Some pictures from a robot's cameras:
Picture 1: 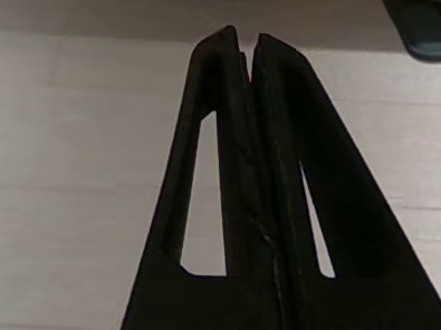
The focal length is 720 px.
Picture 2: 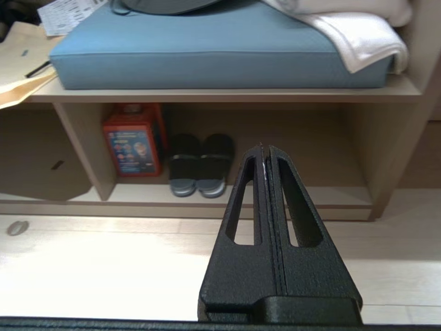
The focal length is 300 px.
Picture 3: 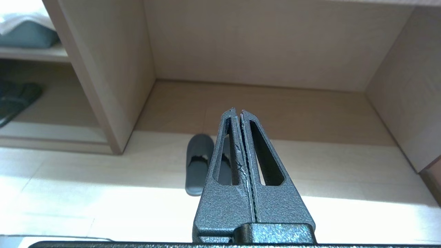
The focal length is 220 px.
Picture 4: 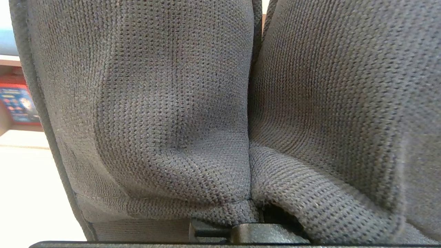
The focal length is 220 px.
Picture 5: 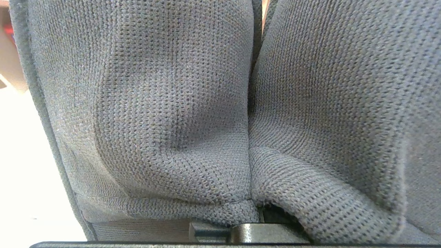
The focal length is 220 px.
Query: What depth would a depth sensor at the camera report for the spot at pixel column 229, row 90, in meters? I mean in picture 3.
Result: 1.186 m
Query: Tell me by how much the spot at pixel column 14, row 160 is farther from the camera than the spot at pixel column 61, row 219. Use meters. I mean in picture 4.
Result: 0.147 m
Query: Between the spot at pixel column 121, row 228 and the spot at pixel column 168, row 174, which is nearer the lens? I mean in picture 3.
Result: the spot at pixel column 121, row 228
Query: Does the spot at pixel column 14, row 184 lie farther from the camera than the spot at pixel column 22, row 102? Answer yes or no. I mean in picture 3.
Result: no
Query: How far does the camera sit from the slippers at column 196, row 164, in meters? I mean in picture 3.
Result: 0.842 m
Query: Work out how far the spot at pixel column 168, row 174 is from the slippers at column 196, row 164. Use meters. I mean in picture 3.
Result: 0.112 m
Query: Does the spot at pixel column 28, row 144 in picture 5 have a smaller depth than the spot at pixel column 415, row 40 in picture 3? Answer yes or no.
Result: yes
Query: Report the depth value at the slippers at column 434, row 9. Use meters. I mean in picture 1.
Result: 1.216 m
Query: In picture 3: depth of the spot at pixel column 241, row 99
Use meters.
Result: 1.135 m
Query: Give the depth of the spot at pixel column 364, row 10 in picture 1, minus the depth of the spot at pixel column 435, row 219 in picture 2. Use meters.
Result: 0.375 m
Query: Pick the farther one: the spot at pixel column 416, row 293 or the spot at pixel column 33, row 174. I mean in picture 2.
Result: the spot at pixel column 33, row 174
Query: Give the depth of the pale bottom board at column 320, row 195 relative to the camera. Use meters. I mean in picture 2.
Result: 0.868 m
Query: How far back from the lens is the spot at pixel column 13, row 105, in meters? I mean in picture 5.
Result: 0.813 m
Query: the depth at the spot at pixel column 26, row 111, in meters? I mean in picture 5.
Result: 0.802 m
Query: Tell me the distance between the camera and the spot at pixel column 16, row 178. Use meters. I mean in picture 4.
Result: 0.797 m
